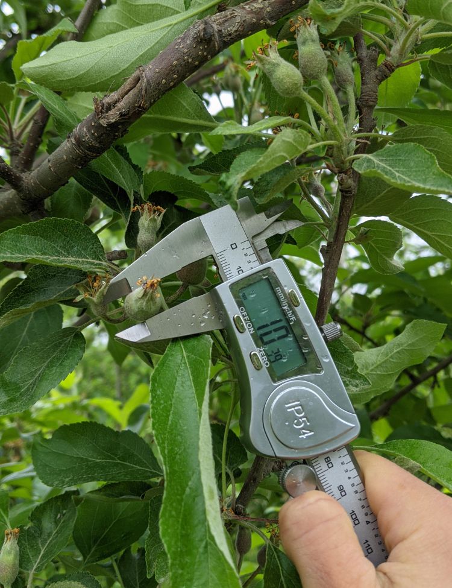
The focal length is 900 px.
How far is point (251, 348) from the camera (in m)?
0.299
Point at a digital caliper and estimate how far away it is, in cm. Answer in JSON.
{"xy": [266, 351], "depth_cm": 30.2}
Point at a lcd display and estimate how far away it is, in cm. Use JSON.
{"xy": [272, 327], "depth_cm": 30.5}
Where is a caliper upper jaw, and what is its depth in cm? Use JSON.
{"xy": [164, 258], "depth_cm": 31.0}
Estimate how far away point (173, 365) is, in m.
0.292
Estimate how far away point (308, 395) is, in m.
0.299
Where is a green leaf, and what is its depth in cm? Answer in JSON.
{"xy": [92, 455], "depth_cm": 36.3}
